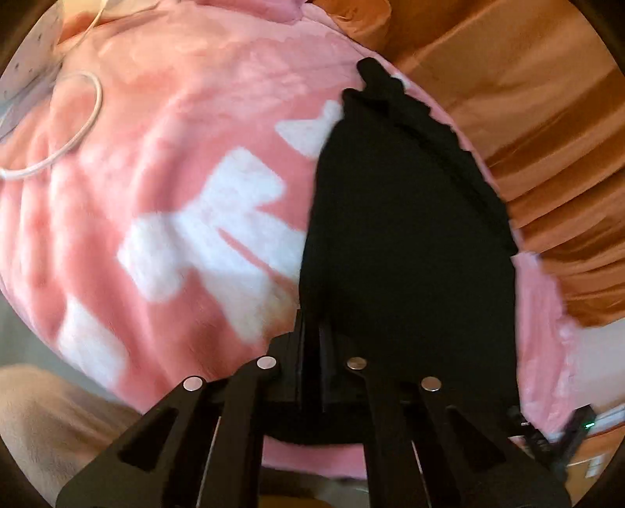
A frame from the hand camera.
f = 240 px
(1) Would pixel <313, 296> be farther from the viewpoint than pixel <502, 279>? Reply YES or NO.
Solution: NO
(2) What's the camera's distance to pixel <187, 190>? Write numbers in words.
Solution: Twelve centimetres
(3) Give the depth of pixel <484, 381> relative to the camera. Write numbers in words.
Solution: Eighteen centimetres
